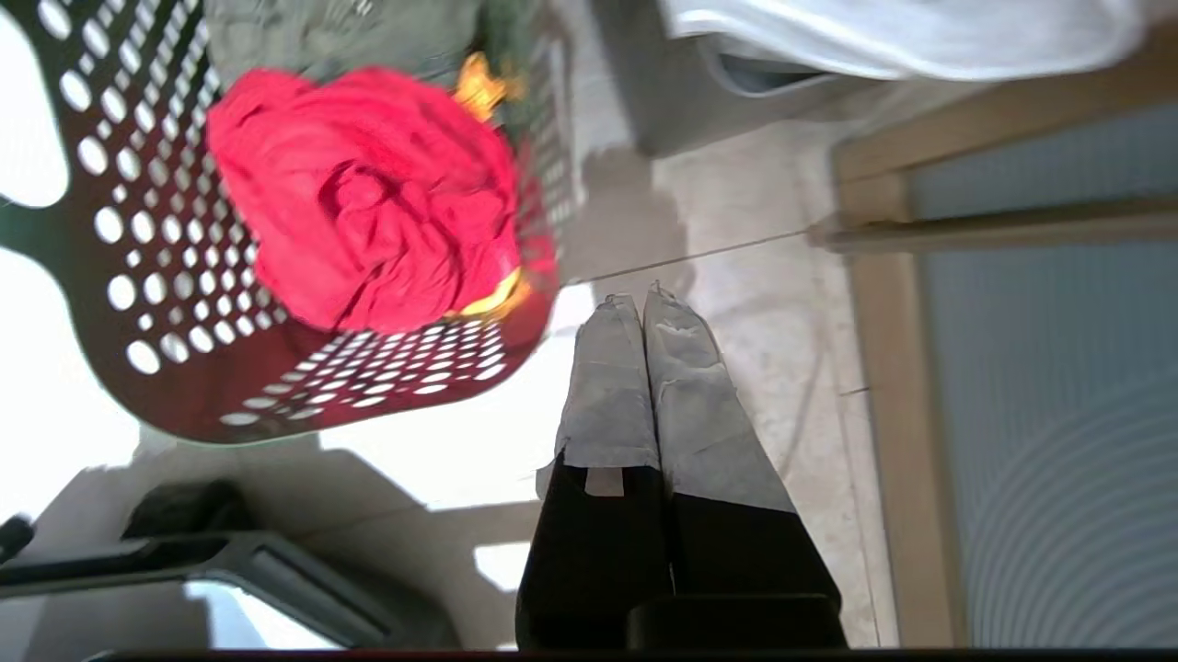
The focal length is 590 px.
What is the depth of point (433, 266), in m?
0.51
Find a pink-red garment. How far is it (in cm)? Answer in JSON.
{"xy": [370, 176], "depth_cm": 44.6}
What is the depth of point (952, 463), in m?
0.60
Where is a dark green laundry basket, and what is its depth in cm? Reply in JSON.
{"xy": [214, 366], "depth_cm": 40.2}
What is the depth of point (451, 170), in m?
0.48
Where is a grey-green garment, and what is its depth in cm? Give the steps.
Location: (313, 38)
Opposite edges: (210, 44), (470, 44)
Size in pixels = 470 − 210 = 260 px
Real size ≈ 20.7 cm
Depth = focal length × real size / size in pixels = 590 × 20.7 / 260 = 47.0 cm
